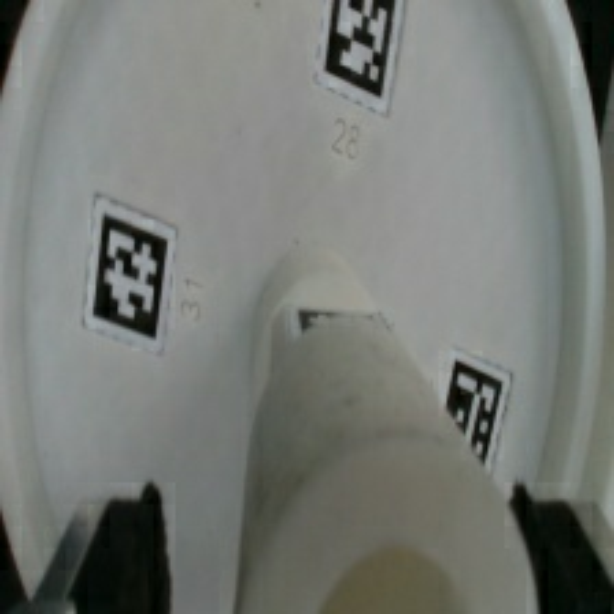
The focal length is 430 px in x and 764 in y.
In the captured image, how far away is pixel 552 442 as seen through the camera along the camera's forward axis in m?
0.166

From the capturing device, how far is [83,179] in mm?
138

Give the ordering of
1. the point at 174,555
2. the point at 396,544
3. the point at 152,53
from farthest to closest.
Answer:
the point at 174,555 → the point at 152,53 → the point at 396,544

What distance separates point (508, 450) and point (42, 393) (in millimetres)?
169

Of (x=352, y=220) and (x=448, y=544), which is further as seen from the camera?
(x=352, y=220)

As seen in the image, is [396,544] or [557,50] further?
[557,50]

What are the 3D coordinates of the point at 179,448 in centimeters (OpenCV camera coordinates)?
(-4.7, 2.9, 15.4)

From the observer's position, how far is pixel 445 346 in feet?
0.529

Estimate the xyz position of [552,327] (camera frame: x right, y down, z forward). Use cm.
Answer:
(9.1, 0.5, 16.4)

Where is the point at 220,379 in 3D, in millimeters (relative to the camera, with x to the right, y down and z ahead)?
(-32, 15, 153)

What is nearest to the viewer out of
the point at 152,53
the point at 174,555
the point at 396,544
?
the point at 396,544

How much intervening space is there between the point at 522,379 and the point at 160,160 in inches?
5.46

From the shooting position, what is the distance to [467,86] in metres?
0.150

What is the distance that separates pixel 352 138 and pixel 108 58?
7.8cm

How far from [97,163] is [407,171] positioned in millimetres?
102

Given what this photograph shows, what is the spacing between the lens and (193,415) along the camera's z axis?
0.503ft

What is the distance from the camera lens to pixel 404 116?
0.149 metres

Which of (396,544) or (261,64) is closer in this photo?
(396,544)

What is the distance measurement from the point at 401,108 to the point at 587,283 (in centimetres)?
7.4

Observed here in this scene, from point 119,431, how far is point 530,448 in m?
0.153

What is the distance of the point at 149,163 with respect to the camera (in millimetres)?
140

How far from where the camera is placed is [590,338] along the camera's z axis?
0.154 m

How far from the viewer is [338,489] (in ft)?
0.189
